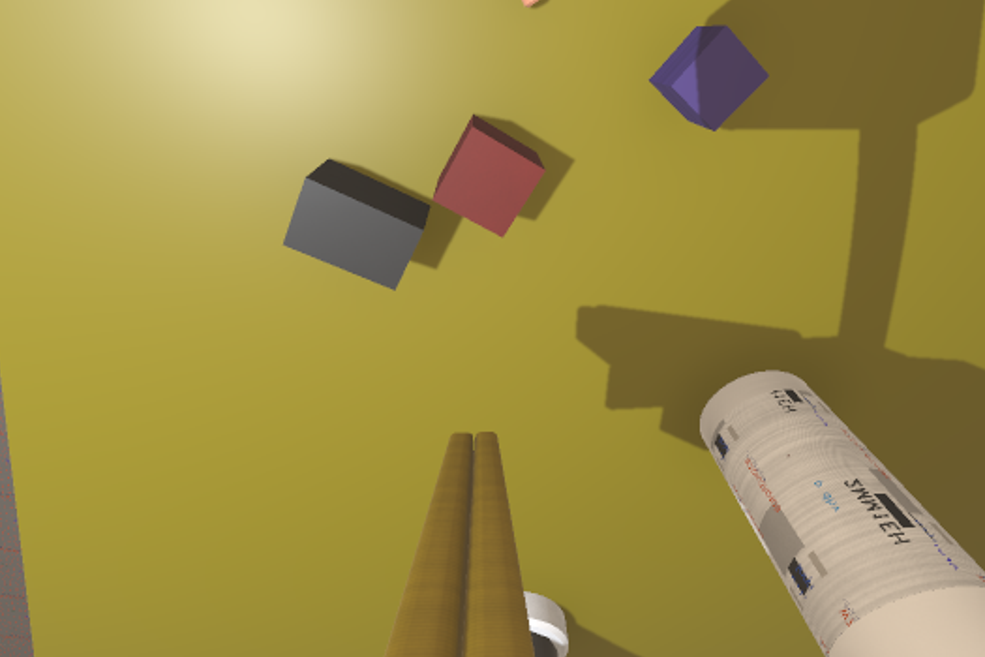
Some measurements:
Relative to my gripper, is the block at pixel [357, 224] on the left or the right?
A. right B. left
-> B. left
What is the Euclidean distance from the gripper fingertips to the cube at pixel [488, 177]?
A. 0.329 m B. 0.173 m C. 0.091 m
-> C. 0.091 m
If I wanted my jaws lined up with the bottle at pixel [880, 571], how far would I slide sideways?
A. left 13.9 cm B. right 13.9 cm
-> B. right 13.9 cm
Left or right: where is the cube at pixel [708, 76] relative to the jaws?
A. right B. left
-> A. right
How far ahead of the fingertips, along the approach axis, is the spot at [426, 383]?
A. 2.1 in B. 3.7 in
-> B. 3.7 in
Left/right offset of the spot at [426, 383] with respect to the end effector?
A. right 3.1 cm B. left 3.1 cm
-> B. left 3.1 cm
